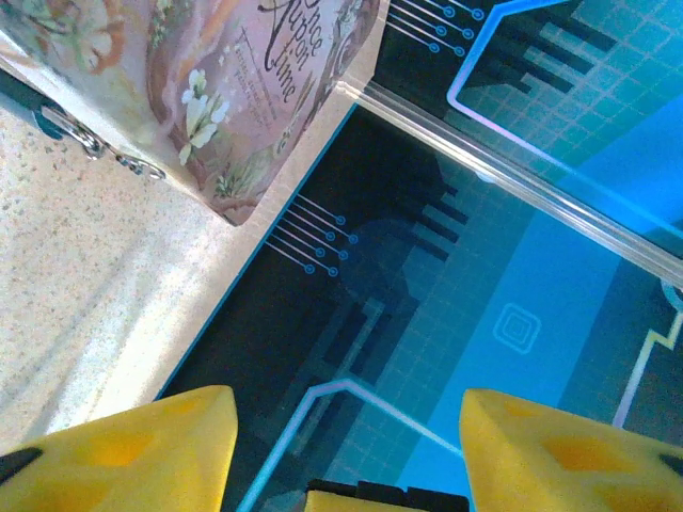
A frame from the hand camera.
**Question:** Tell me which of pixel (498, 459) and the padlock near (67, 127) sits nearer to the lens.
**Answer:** Pixel (498, 459), it seems.

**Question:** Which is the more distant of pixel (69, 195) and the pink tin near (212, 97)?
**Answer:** The farther one is pixel (69, 195).

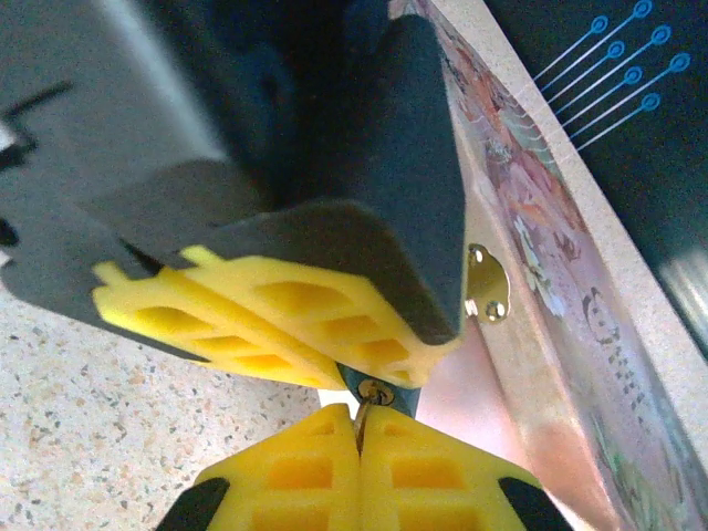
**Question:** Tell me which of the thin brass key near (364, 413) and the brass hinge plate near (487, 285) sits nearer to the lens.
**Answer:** The thin brass key, it seems.

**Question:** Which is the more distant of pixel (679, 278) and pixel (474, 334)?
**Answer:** The farther one is pixel (679, 278).

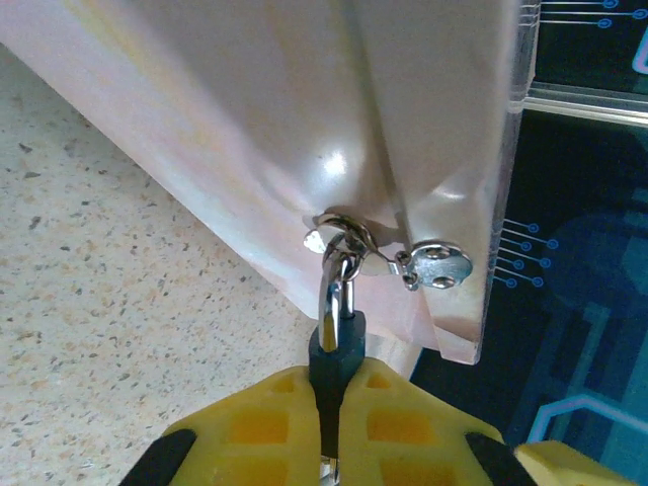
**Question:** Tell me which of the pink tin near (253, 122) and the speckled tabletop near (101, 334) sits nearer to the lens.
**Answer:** The pink tin, it seems.

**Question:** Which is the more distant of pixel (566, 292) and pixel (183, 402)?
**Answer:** The farther one is pixel (566, 292).

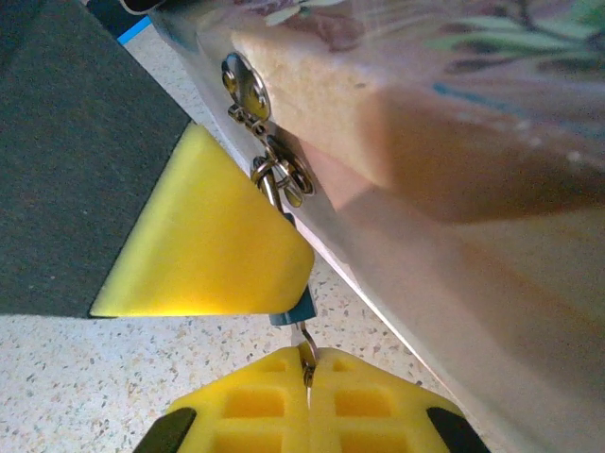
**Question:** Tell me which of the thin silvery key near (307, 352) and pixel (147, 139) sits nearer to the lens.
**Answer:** Pixel (147, 139), it seems.

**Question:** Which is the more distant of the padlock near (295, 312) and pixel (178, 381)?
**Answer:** The farther one is pixel (178, 381).

